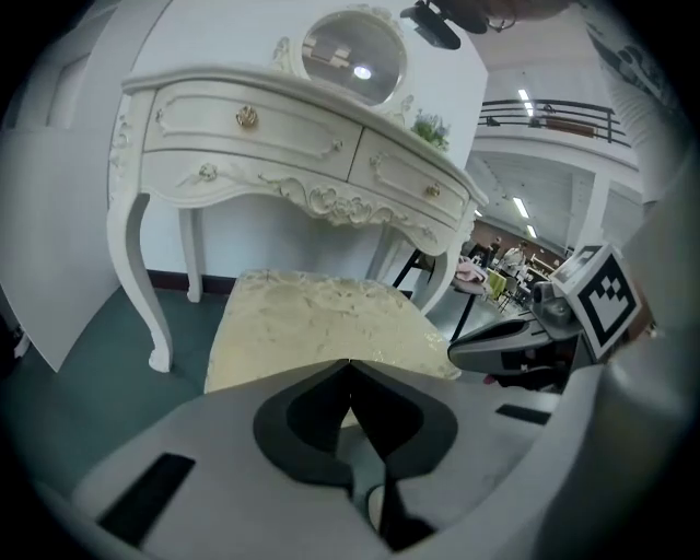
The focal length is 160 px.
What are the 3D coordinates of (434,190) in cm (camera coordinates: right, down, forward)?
(20.1, -21.5, 34.0)

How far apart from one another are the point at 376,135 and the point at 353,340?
0.374m

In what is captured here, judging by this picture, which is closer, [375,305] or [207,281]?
[375,305]

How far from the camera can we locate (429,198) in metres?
0.363

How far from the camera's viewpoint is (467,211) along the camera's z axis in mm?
440

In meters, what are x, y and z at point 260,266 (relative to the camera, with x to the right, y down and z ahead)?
(-0.432, -0.072, 0.744)

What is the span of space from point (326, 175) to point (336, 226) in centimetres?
49.5

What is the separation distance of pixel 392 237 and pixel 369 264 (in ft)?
0.714

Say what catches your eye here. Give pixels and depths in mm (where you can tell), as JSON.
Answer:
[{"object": "white carved dressing table", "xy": [273, 143], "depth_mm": 212}, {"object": "white panel", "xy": [66, 219]}, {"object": "stool", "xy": [318, 317], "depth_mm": 195}, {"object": "oval mirror", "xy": [350, 49]}]

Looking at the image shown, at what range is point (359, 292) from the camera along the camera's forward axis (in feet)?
0.923

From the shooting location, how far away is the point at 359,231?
830 millimetres

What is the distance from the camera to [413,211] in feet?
1.223

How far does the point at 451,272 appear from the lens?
55.1cm

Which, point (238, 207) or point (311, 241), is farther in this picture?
point (311, 241)

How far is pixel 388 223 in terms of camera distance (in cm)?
37.5

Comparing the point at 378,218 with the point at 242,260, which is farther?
the point at 242,260

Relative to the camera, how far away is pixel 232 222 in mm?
589

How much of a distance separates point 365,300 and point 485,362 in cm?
18.4
